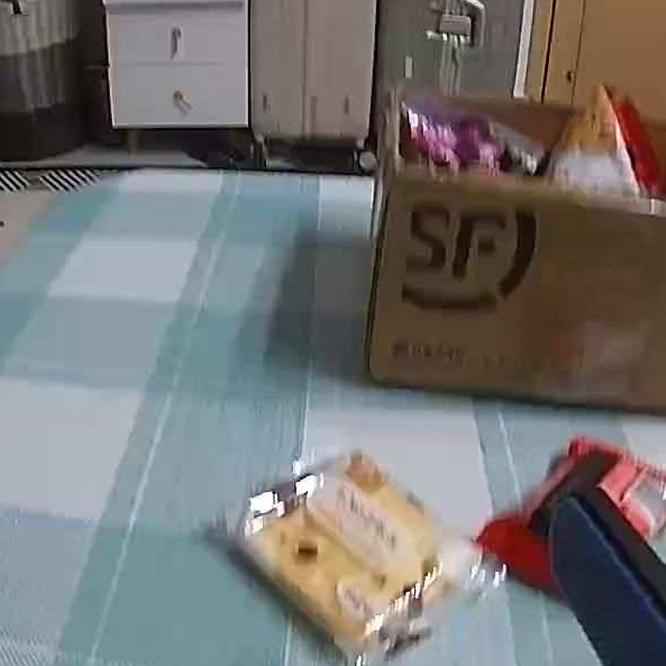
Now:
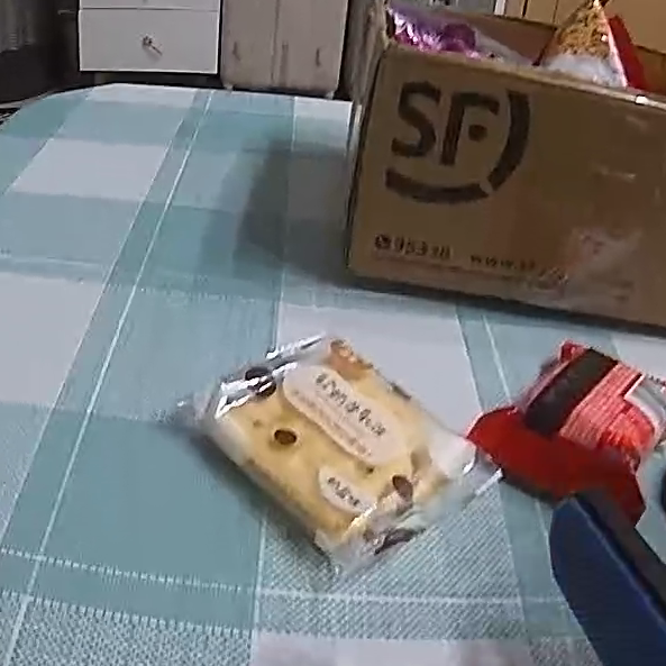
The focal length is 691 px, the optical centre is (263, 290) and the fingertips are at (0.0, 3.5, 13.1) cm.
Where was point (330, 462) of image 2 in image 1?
[348, 573]
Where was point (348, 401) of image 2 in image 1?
[366, 513]
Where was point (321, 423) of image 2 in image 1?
[341, 537]
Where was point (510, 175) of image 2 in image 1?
[519, 284]
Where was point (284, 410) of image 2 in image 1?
[307, 525]
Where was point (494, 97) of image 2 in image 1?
[502, 214]
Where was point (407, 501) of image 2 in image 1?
[417, 604]
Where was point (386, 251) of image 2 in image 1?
[404, 356]
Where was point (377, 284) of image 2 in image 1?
[398, 385]
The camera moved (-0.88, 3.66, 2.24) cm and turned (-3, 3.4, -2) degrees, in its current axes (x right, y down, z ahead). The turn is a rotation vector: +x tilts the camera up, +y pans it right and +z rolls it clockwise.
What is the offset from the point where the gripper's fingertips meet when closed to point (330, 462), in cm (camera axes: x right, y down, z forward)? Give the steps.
Match in image 1: (348, 573)
Lens distortion: too large to triangulate
Depth ≈ 22.8 cm
Right of the camera ≈ 2.3 cm
Down from the camera ≈ 5.8 cm
Offset = (right, down, depth) - fingertips = (2.3, 5.8, 22.8) - (0.0, 3.5, 13.1) = (2.3, 2.3, 9.7) cm
Between the fingers? no
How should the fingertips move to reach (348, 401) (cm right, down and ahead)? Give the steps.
Match in image 1: (366, 513)
Lens distortion: too large to triangulate
Depth ≈ 25.0 cm
Right of the camera = (x - centre x) × depth / focal length = (348 - 263) × 25.0 / 691 = 3.1 cm
Down from the camera = (y - centre y) × depth / focal length = (401 - 290) × 25.0 / 691 = 4.0 cm
Offset = (right, down, depth) - fingertips = (3.1, 4.0, 25.0) - (0.0, 3.5, 13.1) = (3.1, 0.5, 11.9) cm
Between the fingers? no
